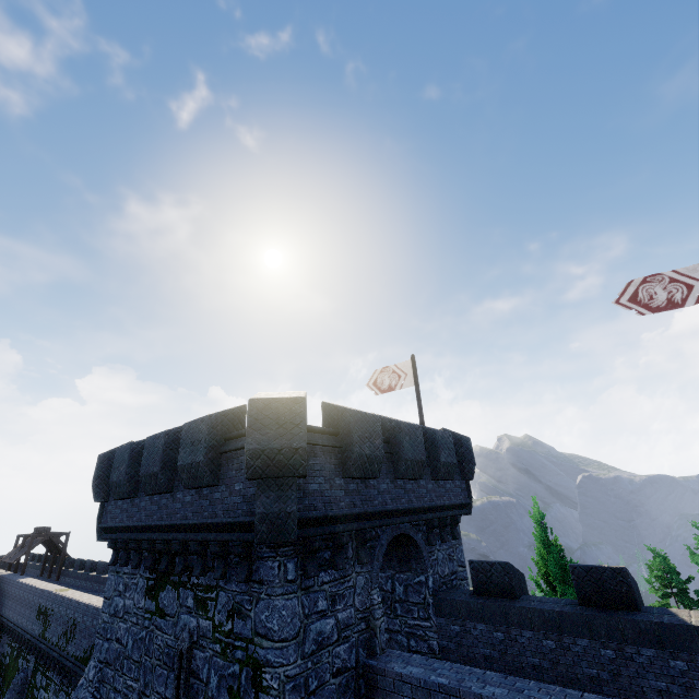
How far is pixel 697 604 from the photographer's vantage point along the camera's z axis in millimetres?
30438

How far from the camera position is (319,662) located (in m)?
7.77

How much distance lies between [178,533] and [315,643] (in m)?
4.79

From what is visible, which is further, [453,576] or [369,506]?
[453,576]

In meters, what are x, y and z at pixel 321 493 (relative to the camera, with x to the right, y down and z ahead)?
(-0.69, 3.56, 8.67)

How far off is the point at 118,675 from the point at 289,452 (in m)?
9.72

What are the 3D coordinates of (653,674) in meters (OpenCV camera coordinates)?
(6.94, 7.42, 7.98)

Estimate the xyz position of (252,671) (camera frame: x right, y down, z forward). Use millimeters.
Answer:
(-2021, 6726, 7309)

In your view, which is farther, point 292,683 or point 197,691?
point 197,691

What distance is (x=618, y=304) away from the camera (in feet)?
39.7

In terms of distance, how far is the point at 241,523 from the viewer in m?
8.05

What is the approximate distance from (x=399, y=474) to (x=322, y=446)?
3.34m

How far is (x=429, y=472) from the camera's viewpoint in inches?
515

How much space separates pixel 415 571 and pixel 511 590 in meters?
3.02

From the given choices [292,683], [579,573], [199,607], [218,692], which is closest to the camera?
[292,683]

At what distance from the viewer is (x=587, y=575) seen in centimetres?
965

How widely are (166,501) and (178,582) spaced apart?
222 cm

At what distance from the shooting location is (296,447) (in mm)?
7969

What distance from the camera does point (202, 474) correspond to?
29.6ft

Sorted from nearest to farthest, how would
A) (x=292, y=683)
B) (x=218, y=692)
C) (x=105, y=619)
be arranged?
(x=292, y=683) → (x=218, y=692) → (x=105, y=619)

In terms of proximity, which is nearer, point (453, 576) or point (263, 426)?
point (263, 426)

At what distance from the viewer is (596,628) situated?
28.8ft

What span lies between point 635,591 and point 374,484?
7.20 metres
